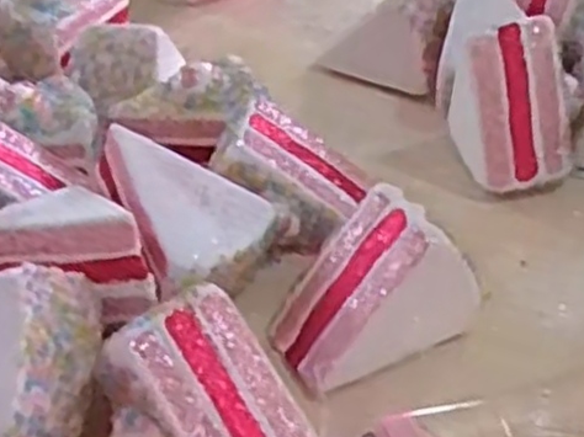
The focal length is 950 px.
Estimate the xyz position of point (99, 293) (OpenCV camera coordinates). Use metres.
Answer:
(-0.079, 0.031, 0.392)

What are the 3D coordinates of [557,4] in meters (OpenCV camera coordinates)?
(0.159, -0.128, 0.561)

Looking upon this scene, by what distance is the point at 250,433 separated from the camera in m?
0.356

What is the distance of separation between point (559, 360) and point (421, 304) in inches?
2.71

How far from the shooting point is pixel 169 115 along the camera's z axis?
1.663 ft

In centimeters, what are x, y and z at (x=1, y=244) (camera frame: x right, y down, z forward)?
(-12.1, 1.1, 39.8)

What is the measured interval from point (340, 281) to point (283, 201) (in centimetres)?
6.4

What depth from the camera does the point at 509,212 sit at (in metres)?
0.497

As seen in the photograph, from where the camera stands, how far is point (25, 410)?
34.1cm

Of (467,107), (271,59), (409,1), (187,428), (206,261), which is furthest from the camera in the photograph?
(271,59)

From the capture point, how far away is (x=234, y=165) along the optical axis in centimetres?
44.8

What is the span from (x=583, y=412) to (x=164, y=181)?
7.98 inches

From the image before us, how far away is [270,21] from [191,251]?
330mm

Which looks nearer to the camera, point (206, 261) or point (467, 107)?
point (206, 261)

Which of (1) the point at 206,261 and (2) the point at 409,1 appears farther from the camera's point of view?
(2) the point at 409,1

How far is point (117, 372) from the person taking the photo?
353mm

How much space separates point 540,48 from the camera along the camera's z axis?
48.2 centimetres

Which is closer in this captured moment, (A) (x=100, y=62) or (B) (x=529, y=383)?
(B) (x=529, y=383)

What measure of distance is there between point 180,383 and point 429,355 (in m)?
0.118

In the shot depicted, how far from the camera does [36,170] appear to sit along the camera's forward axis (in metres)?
0.470

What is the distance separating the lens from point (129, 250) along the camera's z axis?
1.268 feet

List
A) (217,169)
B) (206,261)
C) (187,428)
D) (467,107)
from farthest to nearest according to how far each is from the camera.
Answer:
1. (467,107)
2. (217,169)
3. (206,261)
4. (187,428)

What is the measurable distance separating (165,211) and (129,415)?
3.71 inches
